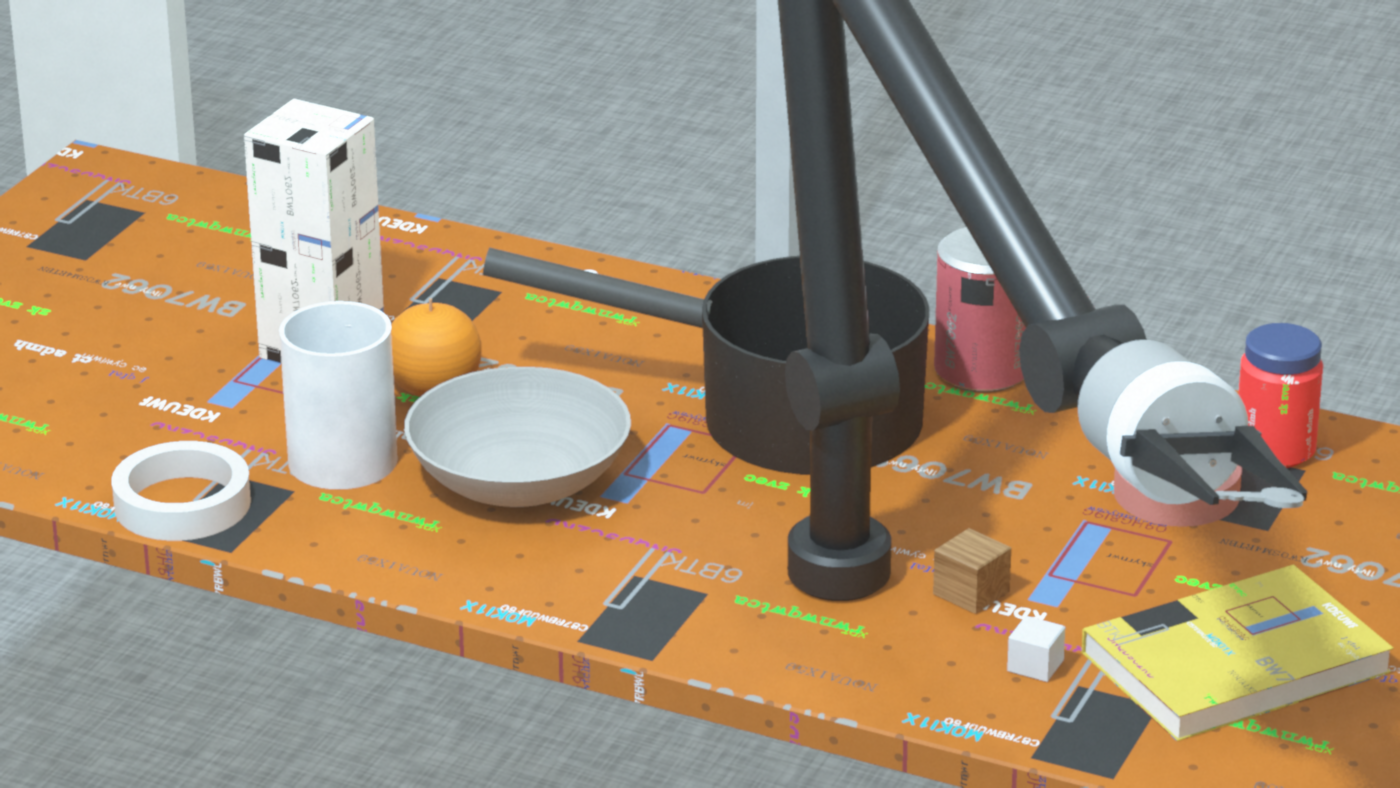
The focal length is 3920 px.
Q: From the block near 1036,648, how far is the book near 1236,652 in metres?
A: 0.14 meters
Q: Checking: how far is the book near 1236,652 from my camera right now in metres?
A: 2.66 meters
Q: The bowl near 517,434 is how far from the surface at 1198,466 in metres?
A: 0.78 meters
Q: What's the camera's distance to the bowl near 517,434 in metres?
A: 2.93 meters
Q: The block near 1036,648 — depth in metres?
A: 2.65 meters
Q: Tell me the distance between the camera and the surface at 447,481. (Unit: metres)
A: 2.83 meters
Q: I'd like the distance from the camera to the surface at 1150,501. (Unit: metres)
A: 2.83 meters
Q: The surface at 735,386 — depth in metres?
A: 2.89 meters
